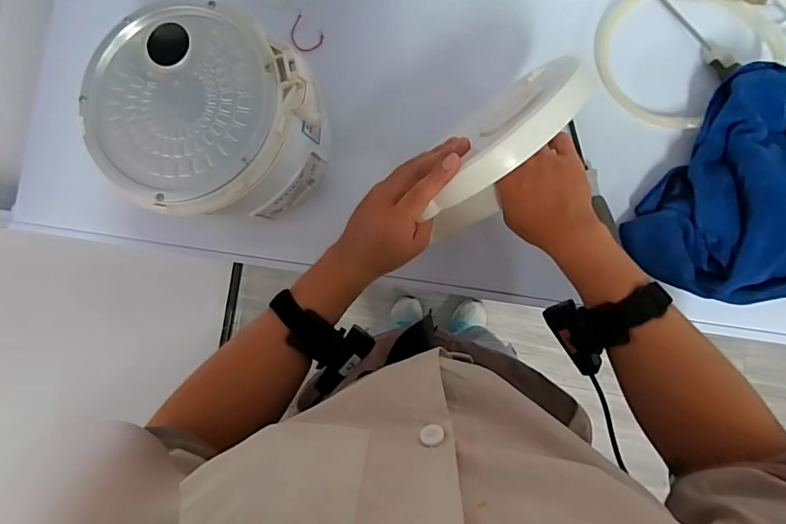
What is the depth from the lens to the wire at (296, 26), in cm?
59.3
